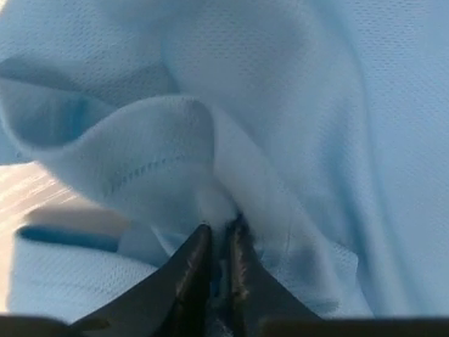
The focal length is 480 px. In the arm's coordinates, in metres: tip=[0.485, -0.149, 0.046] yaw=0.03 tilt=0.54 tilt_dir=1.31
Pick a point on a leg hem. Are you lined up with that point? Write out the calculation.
Leg hem: at (123, 145)
Where the gripper would land: (214, 217)
Error right in the image: about -0.028 m
Error up in the image: about 0.025 m
Image right, in the arm's axes = (cos(yaw), sin(yaw)) = (cos(0.03), sin(0.03)) = (1.000, 0.030)
Image up, in the arm's axes = (-sin(yaw), cos(yaw)) = (-0.030, 1.000)
Move = error right * image right + error up * image up = -0.028 * (1.000, 0.030) + 0.025 * (-0.030, 1.000) = (-0.029, 0.024) m
New position = tip + move = (0.485, -0.149) + (-0.029, 0.024) = (0.456, -0.125) m
Distance to move = sqrt((-0.029)^2 + 0.024^2) = 0.038 m
Lined up (within 0.02 m)? 0.038 >= 0.02, so no
